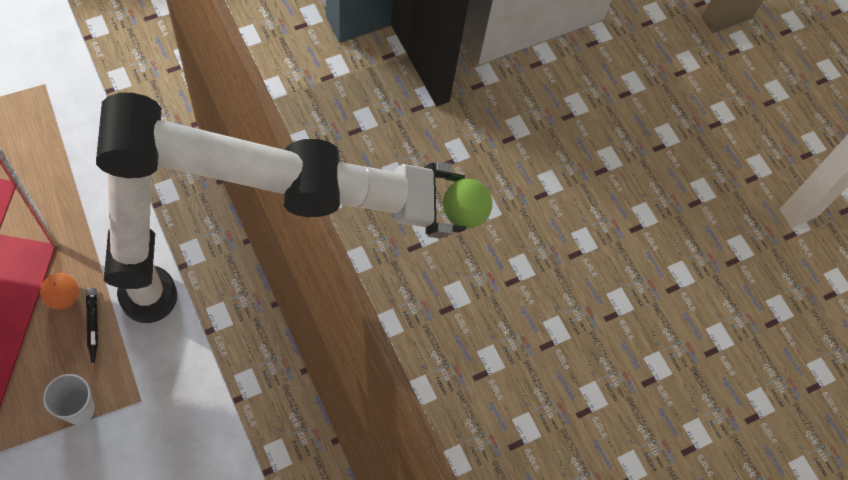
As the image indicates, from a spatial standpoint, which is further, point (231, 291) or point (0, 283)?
point (231, 291)

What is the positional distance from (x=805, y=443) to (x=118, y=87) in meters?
2.15

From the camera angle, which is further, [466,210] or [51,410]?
[51,410]

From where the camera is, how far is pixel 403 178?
1362 millimetres

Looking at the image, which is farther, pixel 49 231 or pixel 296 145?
pixel 49 231

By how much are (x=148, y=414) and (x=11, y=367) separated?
0.24 meters

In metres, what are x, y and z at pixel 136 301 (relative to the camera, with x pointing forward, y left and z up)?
(1.654, 0.479, -0.102)

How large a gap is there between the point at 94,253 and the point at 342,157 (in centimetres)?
120.4

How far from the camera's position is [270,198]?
1952mm

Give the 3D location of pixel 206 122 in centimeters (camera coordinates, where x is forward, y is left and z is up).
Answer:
(258.8, 56.7, 30.6)

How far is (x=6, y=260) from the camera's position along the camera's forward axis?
67.25 inches

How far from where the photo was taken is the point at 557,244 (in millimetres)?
2797

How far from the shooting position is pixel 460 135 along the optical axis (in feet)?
9.58

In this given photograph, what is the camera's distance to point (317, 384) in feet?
8.14

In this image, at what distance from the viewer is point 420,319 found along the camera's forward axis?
2.67 meters

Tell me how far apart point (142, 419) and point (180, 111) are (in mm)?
1445

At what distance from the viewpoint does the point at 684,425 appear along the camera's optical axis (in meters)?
2.61

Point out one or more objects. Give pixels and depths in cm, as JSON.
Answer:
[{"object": "marker", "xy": [92, 323], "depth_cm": 166.2}]
